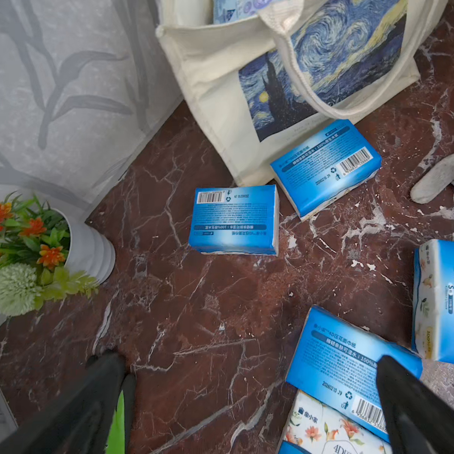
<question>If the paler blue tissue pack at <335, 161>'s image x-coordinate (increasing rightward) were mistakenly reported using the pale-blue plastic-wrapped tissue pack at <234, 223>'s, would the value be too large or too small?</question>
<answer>Too small</answer>
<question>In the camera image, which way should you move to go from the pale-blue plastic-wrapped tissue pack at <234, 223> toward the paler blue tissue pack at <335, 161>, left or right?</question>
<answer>Right</answer>
